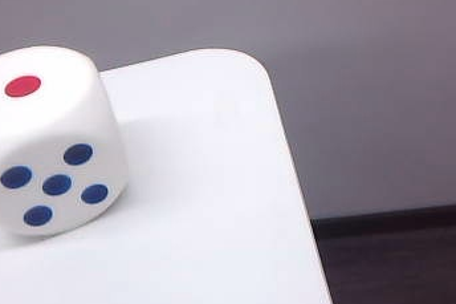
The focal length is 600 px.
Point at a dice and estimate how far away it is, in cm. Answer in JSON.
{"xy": [37, 132], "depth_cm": 31.0}
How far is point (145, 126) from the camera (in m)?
0.420
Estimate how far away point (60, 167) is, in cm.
32.6
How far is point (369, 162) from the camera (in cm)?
101.4
